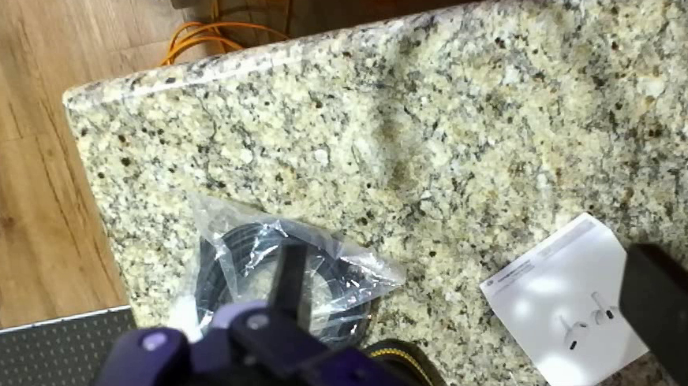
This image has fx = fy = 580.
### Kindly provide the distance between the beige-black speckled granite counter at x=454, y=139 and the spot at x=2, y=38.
121.0 cm

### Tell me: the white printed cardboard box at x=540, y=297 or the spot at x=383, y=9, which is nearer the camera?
the white printed cardboard box at x=540, y=297

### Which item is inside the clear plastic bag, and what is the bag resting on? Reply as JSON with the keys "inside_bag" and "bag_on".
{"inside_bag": "black cable", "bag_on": "speckled granite counter"}

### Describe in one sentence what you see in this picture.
Dark gripper parts reach in over a beige and black speckled granite counter that holds a coiled black cable in a clear plastic bag and a white box printed with a picture of earbuds, with wood flooring and an orange cord visible beyond the counter.

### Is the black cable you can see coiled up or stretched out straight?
Coiled up

